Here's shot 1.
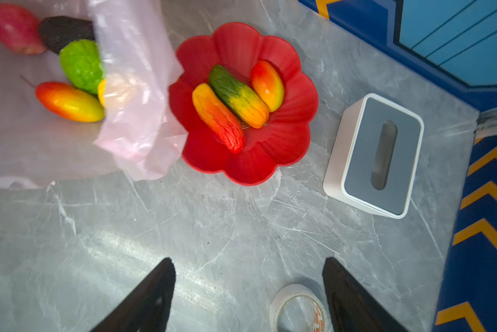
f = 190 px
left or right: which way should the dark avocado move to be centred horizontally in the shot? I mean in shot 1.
right

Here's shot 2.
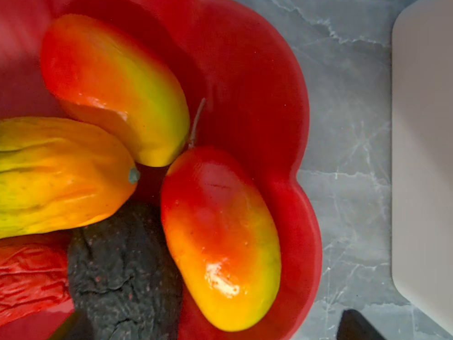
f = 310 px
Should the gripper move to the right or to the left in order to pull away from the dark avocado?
right

